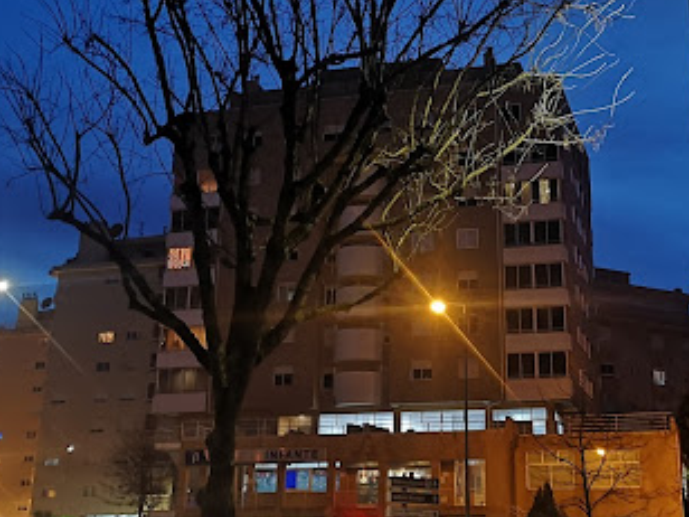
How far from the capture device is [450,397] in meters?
60.3

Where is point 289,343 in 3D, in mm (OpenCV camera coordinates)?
(-3474, 5446, 65541)

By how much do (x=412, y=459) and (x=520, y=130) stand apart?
134 feet

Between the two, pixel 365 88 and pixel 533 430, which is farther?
pixel 533 430

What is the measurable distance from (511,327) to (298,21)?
50544mm

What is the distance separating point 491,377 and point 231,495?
4943 cm

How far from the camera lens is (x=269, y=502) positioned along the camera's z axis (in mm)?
55498

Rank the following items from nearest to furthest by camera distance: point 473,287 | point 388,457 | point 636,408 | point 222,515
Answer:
point 222,515 < point 388,457 < point 473,287 < point 636,408

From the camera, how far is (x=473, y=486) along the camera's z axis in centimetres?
4966

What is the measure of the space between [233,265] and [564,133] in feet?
15.3

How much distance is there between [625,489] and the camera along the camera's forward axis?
44781mm

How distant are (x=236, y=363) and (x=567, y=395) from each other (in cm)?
4854

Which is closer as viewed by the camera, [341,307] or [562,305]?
[341,307]

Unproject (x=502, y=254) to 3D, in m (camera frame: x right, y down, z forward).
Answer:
(9.86, -0.31, 61.56)

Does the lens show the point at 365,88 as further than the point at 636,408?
No

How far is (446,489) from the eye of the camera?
4991 centimetres

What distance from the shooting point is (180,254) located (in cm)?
6859

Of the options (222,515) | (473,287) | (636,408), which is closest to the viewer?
(222,515)

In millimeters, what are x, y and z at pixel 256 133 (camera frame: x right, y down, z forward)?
(-1081, -1557, 12305)

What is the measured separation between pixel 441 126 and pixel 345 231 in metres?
1.82

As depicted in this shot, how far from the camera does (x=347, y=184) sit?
12.7 metres

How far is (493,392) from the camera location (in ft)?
194

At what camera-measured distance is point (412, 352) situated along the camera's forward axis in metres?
62.8
